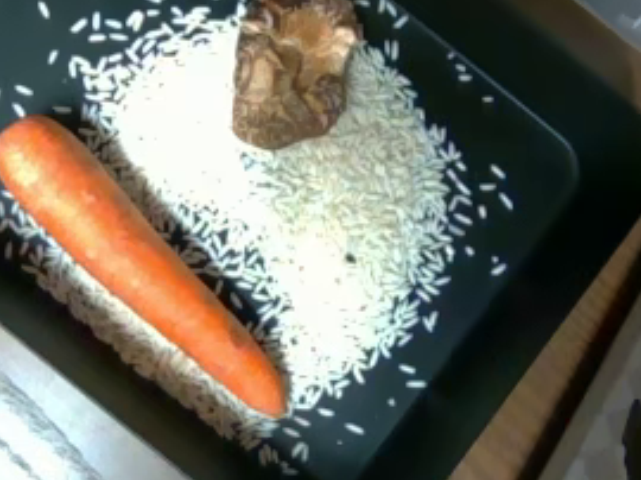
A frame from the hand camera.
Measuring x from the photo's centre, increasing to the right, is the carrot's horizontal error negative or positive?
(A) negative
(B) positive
(A)
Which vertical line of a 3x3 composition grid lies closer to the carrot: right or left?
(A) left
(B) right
(A)
